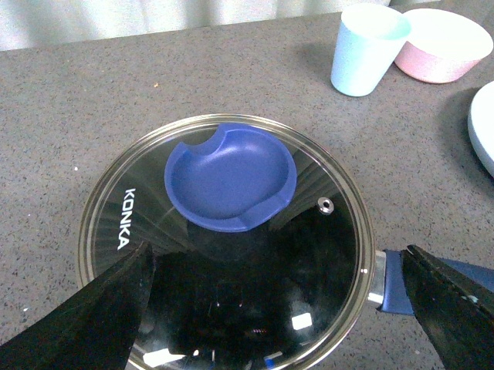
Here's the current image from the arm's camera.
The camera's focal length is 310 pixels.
### What's the z-distance of the blue knob at column 230, row 178 from the camera? Reply in plain English.
The camera depth at the blue knob at column 230, row 178 is 148 mm.

### With the gripper opened to 46 mm, will the blue knob at column 230, row 178 fit between the fingers? Return a boolean.
false

